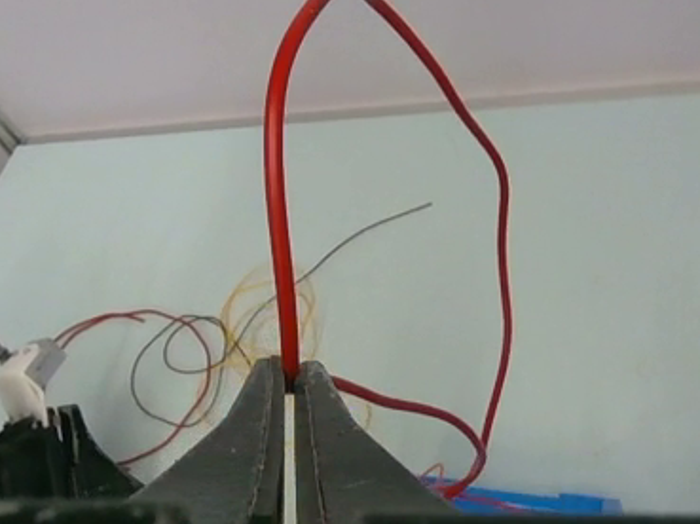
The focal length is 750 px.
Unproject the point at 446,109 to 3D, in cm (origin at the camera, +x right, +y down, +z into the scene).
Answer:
(11.0, -17.6, 87.7)

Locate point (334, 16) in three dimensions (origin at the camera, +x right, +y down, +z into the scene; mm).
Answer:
(-18, -267, 819)

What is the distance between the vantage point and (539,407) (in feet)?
2.078

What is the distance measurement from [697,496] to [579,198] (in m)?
0.306

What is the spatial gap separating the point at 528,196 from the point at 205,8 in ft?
1.372

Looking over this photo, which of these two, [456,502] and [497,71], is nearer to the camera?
[456,502]

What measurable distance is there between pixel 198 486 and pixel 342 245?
718 mm

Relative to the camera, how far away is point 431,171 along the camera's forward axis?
0.826m

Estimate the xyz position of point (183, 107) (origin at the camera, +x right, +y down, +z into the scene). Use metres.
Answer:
(-0.225, -0.207, 0.992)

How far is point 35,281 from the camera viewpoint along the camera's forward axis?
90.6 cm

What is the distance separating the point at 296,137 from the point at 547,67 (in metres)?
0.301

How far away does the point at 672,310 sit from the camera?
653 millimetres

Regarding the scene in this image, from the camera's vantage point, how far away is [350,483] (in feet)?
0.280

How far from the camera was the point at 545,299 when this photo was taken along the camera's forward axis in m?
0.694

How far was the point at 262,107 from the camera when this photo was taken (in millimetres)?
960

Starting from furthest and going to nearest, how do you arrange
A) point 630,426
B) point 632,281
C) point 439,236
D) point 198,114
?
point 198,114 > point 439,236 > point 632,281 > point 630,426

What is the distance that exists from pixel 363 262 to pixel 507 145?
20.4 cm

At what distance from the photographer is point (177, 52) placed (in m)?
0.912

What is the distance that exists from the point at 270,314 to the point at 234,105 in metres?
0.332

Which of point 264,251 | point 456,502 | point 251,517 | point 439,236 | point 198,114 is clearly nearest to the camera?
point 251,517

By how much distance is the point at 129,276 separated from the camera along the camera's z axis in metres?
0.863

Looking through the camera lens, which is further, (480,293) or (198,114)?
(198,114)

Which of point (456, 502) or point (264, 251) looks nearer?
point (456, 502)
